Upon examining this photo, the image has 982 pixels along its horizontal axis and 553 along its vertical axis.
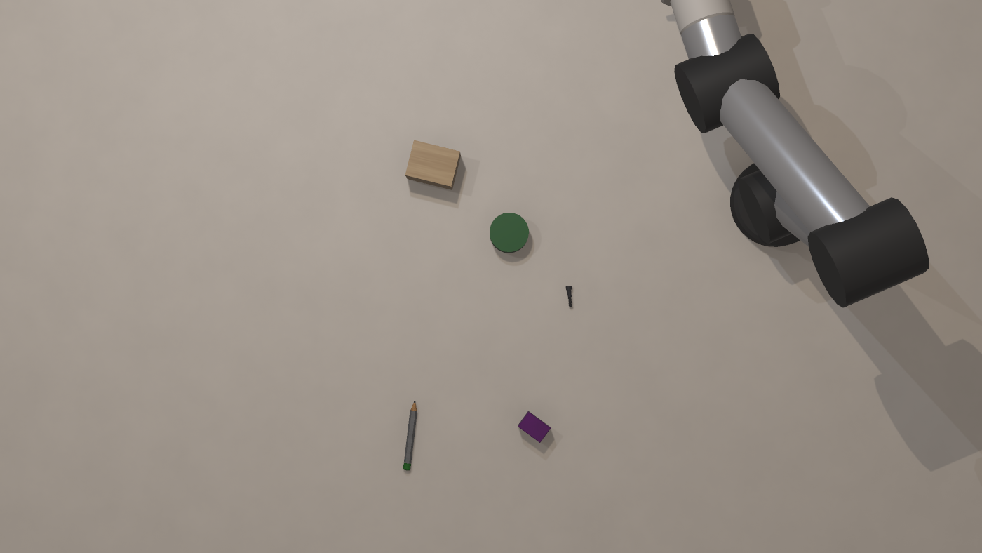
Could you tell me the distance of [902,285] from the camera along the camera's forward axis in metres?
1.72

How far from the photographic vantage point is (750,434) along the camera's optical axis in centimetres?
170.9

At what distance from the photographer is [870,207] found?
1412 millimetres

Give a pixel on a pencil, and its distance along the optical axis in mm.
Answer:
[410, 437], 1701 mm

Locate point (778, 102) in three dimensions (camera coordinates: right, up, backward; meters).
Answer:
(0.317, 0.192, -1.512)

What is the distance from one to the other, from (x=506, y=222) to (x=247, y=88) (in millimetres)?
368

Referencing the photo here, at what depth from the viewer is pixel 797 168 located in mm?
1450

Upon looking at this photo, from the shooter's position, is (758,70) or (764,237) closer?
(758,70)

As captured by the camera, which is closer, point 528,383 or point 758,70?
point 758,70

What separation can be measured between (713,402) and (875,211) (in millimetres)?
403

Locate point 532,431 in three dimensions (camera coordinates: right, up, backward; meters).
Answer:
(0.051, -0.189, -1.683)

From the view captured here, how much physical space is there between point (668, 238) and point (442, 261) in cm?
28.4

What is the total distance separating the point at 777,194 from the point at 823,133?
0.18 m

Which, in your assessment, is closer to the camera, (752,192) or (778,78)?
(752,192)

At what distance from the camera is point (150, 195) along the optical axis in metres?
1.72

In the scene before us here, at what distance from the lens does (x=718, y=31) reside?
154.2cm

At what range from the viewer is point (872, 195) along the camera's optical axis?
172.1 cm

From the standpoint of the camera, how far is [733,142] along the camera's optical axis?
1.72 meters
